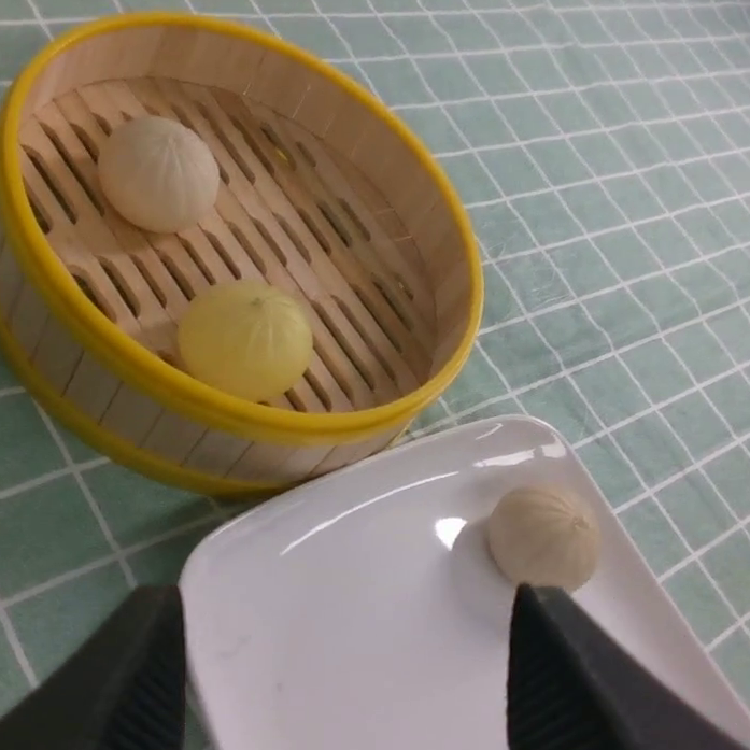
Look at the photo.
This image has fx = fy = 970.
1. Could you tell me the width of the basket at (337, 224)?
0.207 m.
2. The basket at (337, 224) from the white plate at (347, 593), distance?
0.191 m.
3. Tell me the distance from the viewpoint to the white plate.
0.408 m.
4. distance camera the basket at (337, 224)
0.494 m.
